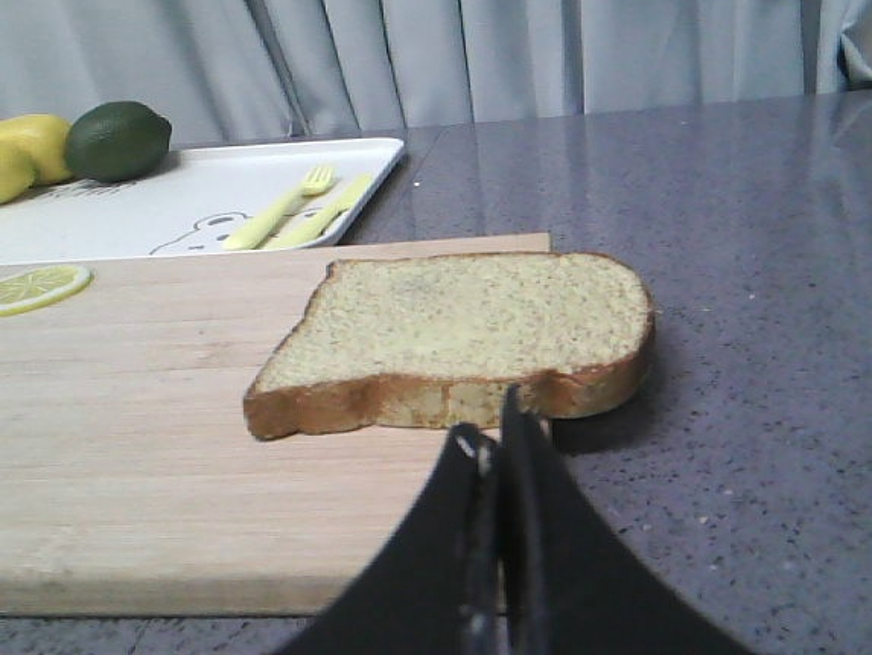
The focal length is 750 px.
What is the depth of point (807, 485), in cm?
23.5
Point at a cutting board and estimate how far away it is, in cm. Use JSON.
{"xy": [143, 503], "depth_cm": 23.4}
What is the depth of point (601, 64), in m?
0.729
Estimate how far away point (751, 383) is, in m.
0.290
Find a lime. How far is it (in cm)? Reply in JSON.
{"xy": [116, 143], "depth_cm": 63.2}
